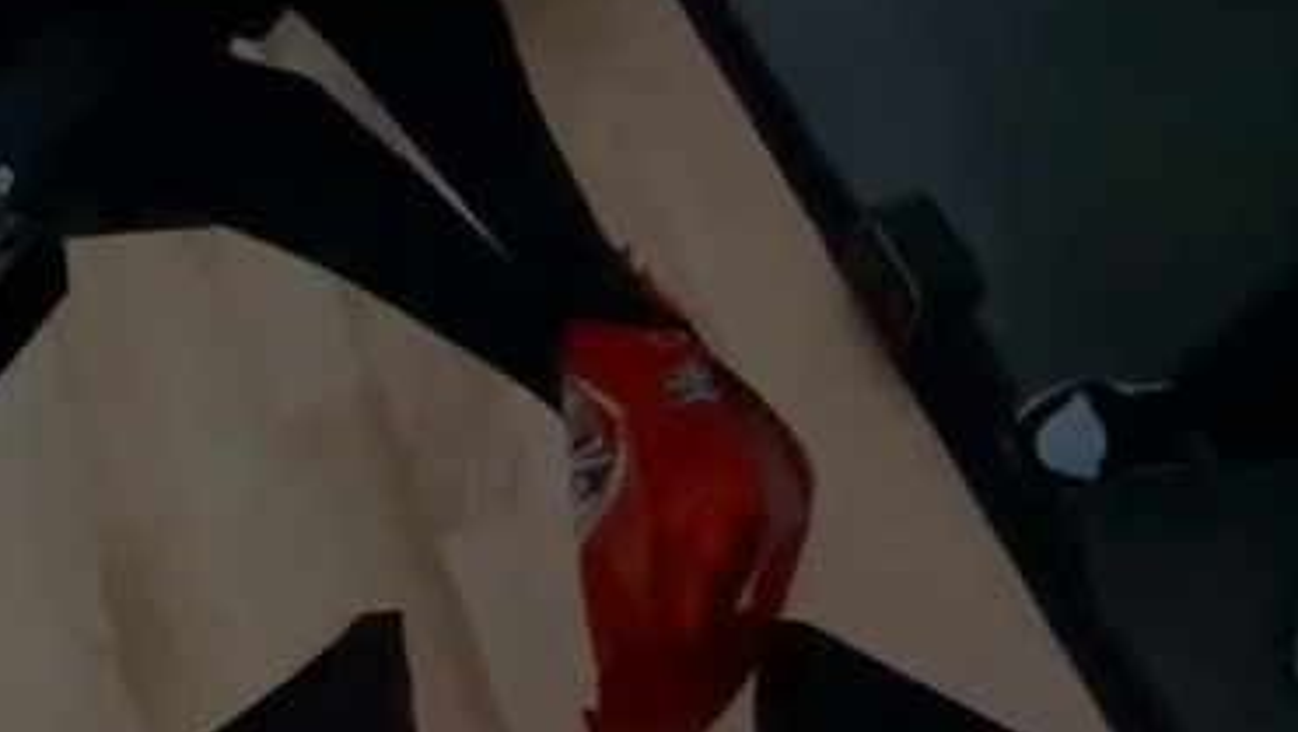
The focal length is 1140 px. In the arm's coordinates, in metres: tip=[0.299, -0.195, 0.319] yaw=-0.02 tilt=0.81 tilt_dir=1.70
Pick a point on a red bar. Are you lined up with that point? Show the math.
Red bar: at (673, 527)
Where the gripper would land, going straight down: (608, 704)
Offset right in the image ≈ 0.008 m
Offset up in the image ≈ 0.016 m
Image right, in the arm's axes = (cos(yaw), sin(yaw)) = (cos(-0.02), sin(-0.02)) = (1.000, -0.020)
Image up, in the arm's axes = (-sin(yaw), cos(yaw)) = (0.020, 1.000)
Move = offset right * image right + offset up * image up = 0.008 * (1.000, -0.020) + 0.016 * (0.020, 1.000) = (0.008, 0.016) m
New position = tip + move = (0.299, -0.195) + (0.008, 0.016) = (0.307, -0.179) m
Distance to move = sqrt(0.008^2 + 0.016^2) = 0.018 m
Lined up (within 0.02 m)? 0.018 < 0.02, so yes
